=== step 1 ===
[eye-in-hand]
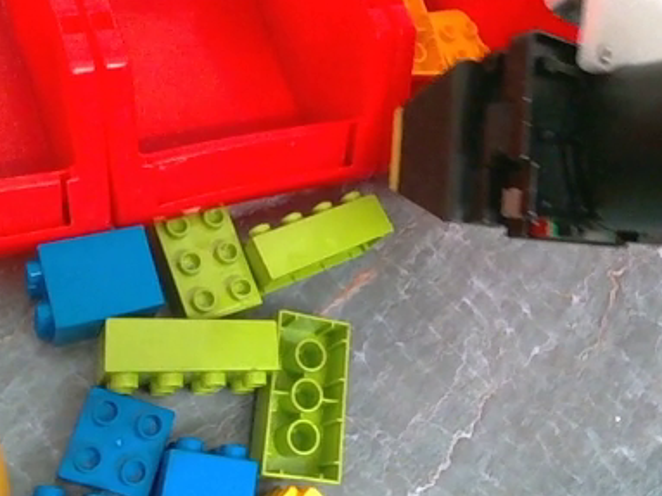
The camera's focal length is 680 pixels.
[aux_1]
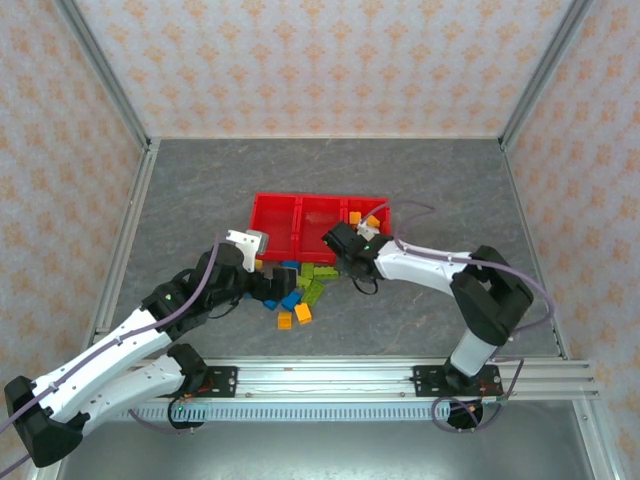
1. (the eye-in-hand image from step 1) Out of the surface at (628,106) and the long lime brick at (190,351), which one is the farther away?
long lime brick at (190,351)
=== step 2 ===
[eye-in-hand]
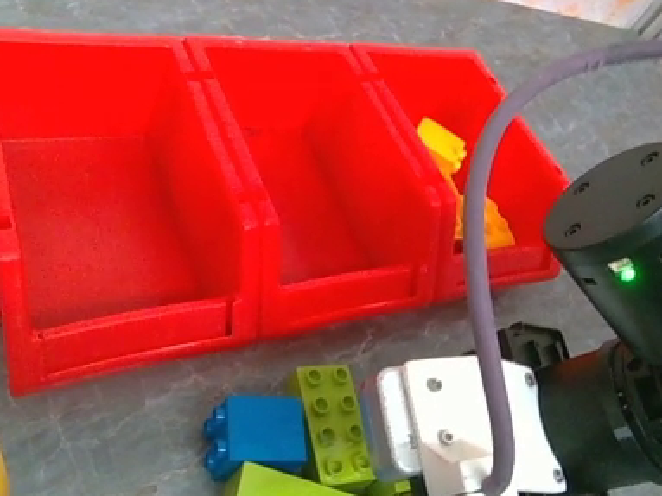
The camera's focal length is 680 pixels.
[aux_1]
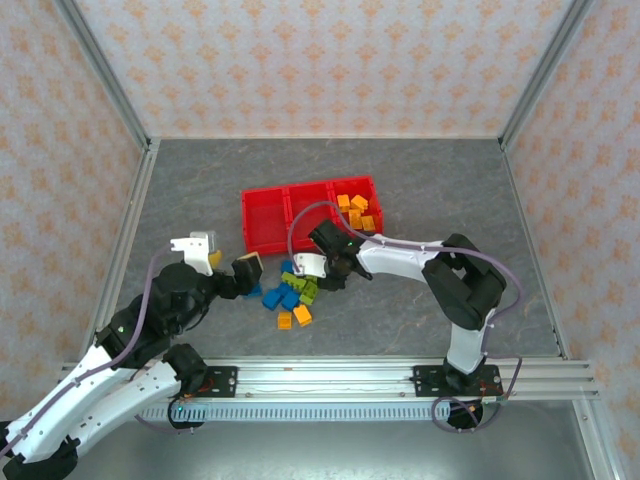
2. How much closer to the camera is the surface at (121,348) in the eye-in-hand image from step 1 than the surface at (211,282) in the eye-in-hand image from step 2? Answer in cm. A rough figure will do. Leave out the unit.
14
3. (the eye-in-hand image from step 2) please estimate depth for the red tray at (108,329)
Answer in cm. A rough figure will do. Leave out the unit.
31
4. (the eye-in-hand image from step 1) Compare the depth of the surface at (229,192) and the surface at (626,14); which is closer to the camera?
surface at (626,14)
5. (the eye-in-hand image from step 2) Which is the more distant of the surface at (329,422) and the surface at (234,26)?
surface at (234,26)
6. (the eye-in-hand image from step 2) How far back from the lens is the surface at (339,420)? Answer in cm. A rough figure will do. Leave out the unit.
36
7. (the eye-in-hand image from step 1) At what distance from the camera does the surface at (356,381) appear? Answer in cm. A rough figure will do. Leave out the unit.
30
